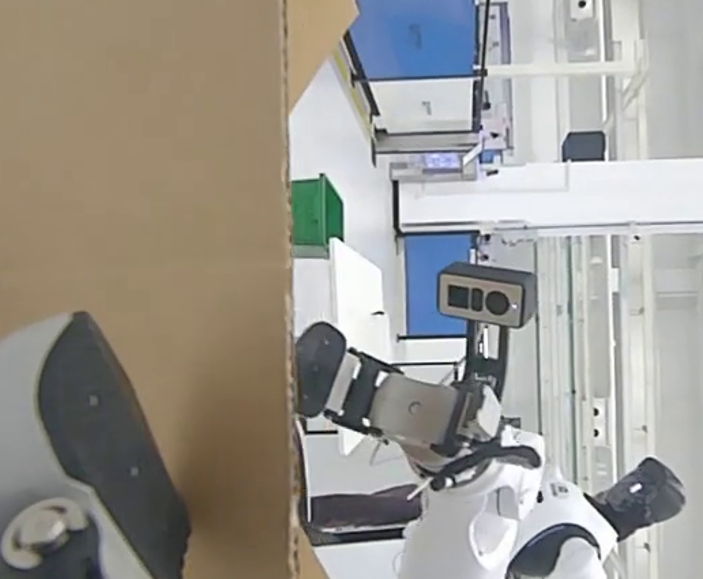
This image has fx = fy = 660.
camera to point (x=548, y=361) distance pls roughly 7.35 meters
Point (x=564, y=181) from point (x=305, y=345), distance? roughly 5.95 meters
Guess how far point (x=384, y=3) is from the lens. roughly 4.08 meters
